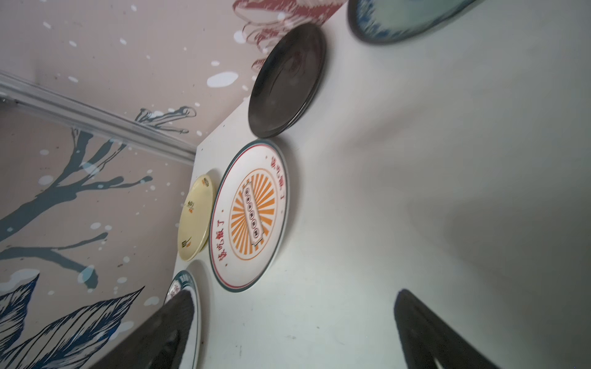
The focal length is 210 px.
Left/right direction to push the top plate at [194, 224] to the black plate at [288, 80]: right.
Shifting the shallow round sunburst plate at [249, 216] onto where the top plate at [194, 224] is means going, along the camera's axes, 14.4 centimeters to the left, 4.0 centimeters down and 14.6 centimeters forward.
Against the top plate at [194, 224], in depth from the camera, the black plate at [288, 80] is closer.
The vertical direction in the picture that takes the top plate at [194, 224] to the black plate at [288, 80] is up.
